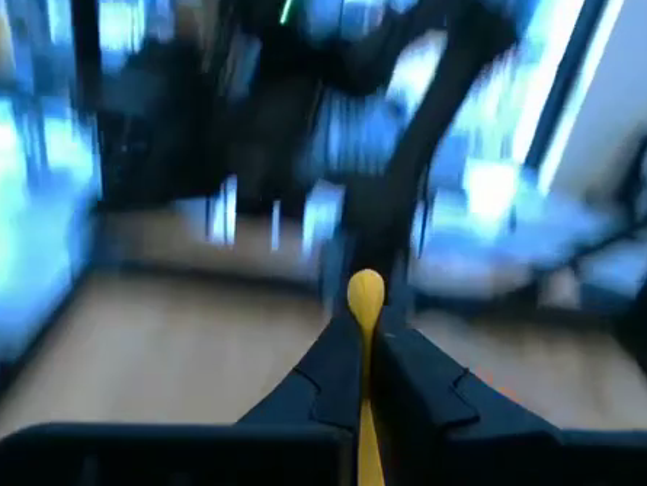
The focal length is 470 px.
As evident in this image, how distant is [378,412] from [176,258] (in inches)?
22.50

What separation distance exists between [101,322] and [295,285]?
0.23 m

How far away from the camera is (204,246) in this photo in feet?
2.12

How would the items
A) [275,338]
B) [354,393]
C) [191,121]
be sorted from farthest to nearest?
[275,338] > [191,121] > [354,393]

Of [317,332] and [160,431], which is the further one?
[317,332]

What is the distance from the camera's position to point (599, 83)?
2.64 m

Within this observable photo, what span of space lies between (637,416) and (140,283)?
0.58m

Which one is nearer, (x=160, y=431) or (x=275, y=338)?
(x=160, y=431)

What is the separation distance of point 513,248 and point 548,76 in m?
2.40

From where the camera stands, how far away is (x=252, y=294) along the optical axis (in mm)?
583

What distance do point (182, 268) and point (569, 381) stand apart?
47.8 centimetres

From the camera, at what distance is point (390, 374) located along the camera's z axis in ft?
0.25

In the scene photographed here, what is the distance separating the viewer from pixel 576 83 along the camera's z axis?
267.1cm

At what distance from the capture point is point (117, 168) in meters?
0.31

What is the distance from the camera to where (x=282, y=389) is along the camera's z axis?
0.07 metres

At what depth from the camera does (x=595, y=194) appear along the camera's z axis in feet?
9.55

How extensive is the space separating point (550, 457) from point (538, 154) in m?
3.20

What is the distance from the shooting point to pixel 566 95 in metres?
2.72

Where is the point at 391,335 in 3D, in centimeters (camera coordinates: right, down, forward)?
(1.2, 1.7, 8.6)

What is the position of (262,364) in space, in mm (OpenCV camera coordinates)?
(-65, 129, 497)

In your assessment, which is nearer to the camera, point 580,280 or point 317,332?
point 317,332

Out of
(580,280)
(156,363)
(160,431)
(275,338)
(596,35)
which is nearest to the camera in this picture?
(160,431)

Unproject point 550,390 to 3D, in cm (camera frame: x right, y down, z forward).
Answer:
(24.6, 16.1, 51.4)
